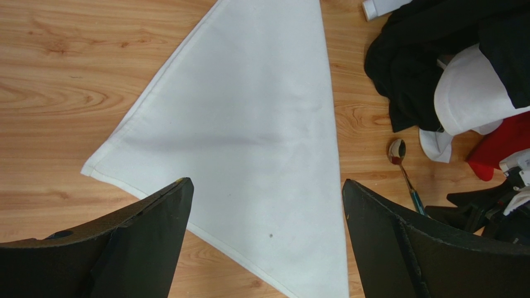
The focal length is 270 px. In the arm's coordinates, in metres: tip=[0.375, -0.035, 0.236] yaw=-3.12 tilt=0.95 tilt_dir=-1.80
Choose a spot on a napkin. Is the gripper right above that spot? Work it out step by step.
Napkin: pixel (249, 124)
Spot straight below the gripper: (214, 170)
Error right in the picture ≈ 0.047 m
Error up in the picture ≈ 0.063 m
Picture right, in the arm's axes = (cos(yaw), sin(yaw)) = (cos(-3.12), sin(-3.12)) = (-1.000, -0.022)
Picture up, in the arm's axes = (-sin(yaw), cos(yaw)) = (0.022, -1.000)
Move = error right × picture right + error up × picture up = 0.047 × (-1.000, -0.022) + 0.063 × (0.022, -1.000) = (-0.046, -0.064) m
Target = tip + move = (0.375, -0.035) + (-0.046, -0.064) = (0.329, -0.099) m
Length of the move = √((-0.046)² + (-0.064)²) = 0.079 m
Lined up (within 0.02 m)? 0.079 ≥ 0.02, so no
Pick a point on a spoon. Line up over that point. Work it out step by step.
Spoon: pixel (404, 174)
Spot straight below the gripper: (214, 170)
Error right in the picture ≈ 0.333 m
Error up in the picture ≈ -0.009 m
Picture right, in the arm's axes = (cos(yaw), sin(yaw)) = (cos(-3.12), sin(-3.12)) = (-1.000, -0.022)
Picture up, in the arm's axes = (-sin(yaw), cos(yaw)) = (0.022, -1.000)
Move = error right × picture right + error up × picture up = 0.333 × (-1.000, -0.022) + (-0.009) × (0.022, -1.000) = (-0.333, 0.002) m
Target = tip + move = (0.375, -0.035) + (-0.333, 0.002) = (0.042, -0.033) m
Length of the move = √((-0.333)² + 0.002²) = 0.333 m
Already lined up (within 0.02 m)? 0.333 ≥ 0.02, so no
